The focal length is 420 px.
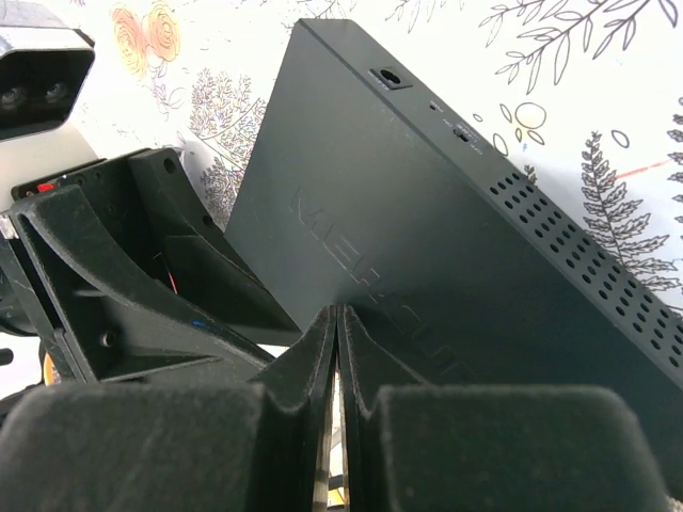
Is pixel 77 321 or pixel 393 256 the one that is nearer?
pixel 393 256

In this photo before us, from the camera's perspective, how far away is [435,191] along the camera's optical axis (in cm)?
11.0

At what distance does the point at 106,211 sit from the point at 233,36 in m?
0.09

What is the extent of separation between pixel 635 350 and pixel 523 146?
5.8cm

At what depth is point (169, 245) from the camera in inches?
7.78

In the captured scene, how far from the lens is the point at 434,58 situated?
0.12m

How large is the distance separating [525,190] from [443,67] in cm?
4.3

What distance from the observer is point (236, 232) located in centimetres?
17.8

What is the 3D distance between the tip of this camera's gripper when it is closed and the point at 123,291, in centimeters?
7.9

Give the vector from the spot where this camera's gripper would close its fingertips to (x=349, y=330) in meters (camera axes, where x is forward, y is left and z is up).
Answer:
(-0.036, -0.003, 0.000)

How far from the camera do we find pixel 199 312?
17.1cm

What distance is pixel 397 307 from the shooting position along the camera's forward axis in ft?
0.44

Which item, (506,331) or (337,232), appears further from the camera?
(337,232)

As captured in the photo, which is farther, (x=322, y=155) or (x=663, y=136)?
(x=322, y=155)

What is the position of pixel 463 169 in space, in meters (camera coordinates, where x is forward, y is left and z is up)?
(0.105, -0.031, 0.023)

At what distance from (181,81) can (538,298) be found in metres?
0.19

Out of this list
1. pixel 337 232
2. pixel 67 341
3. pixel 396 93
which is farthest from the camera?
pixel 67 341

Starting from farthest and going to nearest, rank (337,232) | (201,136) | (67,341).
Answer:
(201,136) → (67,341) → (337,232)

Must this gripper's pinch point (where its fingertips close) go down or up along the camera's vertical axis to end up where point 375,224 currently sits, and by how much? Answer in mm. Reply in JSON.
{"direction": "up", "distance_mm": 30}

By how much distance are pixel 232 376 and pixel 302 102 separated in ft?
0.38

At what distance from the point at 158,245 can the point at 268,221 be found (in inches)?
2.81

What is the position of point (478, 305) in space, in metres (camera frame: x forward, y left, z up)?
(0.115, -0.037, -0.012)

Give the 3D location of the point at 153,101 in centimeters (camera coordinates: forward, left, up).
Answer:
(23.2, 10.5, 8.8)

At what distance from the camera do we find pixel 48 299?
0.536 ft

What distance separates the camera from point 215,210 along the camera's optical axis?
23.1cm

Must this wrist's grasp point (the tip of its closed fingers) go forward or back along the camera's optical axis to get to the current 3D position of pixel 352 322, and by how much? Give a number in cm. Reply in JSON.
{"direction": "back", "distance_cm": 2.8}

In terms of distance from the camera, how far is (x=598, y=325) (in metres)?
0.10
